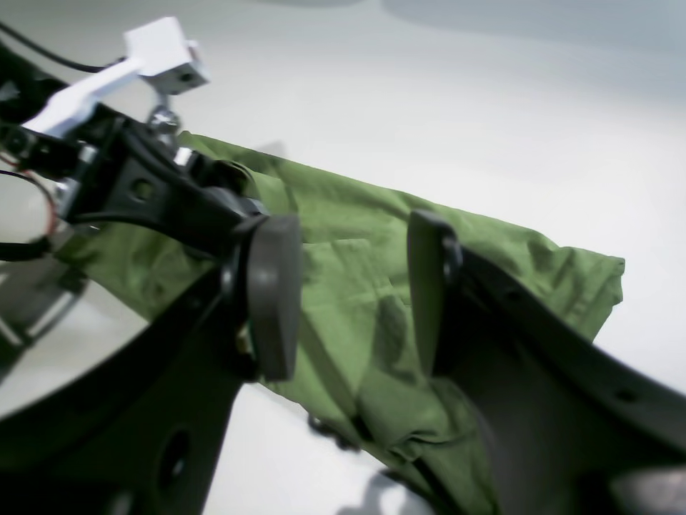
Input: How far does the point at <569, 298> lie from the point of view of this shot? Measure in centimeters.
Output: 29.1 centimeters.
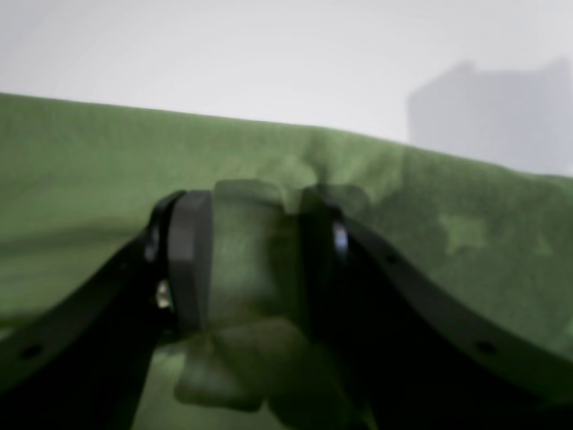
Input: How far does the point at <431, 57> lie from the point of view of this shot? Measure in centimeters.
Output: 12.3 centimeters.
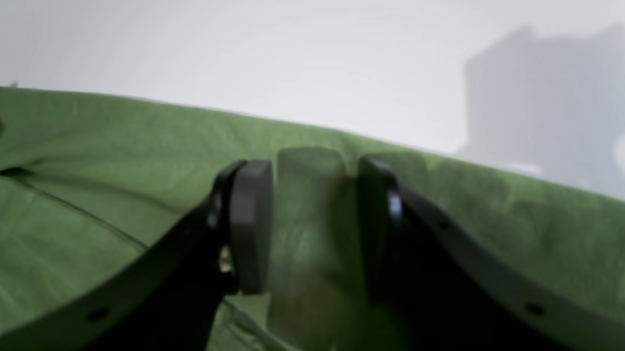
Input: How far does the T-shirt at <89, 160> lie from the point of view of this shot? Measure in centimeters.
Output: 15.8 centimeters.
